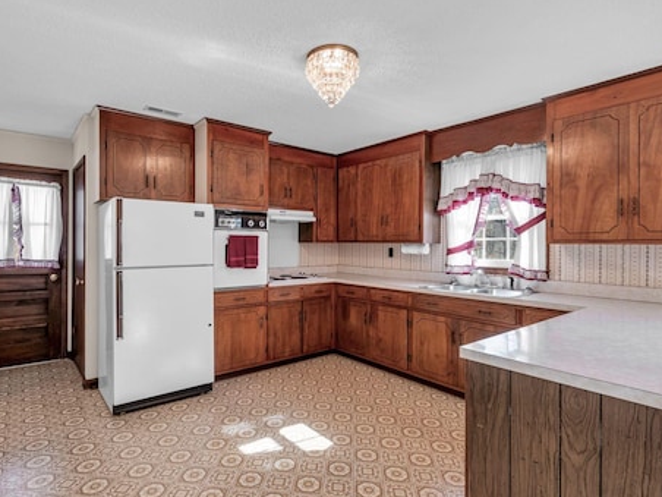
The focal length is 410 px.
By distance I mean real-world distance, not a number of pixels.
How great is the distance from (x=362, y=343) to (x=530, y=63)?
9.74 feet

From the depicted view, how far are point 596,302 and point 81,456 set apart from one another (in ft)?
11.7

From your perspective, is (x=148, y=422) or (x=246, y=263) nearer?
(x=148, y=422)

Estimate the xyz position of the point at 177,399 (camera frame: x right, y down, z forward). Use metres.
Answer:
(-1.28, 1.24, 3.32)

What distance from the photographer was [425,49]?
2.33 meters

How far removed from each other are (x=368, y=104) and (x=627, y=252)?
7.29 ft

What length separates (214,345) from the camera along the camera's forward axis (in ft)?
12.0

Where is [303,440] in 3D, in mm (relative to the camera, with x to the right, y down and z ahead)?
(-191, 1266, 2723)

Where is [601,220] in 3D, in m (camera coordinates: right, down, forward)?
(1.84, -0.20, 2.92)

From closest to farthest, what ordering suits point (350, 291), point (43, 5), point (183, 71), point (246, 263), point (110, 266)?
point (43, 5) → point (183, 71) → point (110, 266) → point (246, 263) → point (350, 291)

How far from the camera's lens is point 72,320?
14.2ft

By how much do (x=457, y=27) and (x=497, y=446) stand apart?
6.37 ft

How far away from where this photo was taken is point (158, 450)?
100 inches

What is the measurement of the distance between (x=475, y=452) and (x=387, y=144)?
3487 millimetres

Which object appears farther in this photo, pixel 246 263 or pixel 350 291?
pixel 350 291

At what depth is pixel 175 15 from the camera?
1907 mm

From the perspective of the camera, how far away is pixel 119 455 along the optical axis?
247 cm

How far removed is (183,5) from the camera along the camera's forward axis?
5.99 ft

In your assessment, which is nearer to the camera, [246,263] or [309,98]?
[309,98]

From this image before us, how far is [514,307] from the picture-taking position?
3.17 meters

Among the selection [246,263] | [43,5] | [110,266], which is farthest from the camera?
[246,263]

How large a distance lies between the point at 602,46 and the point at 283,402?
320cm

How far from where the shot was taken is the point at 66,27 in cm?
197
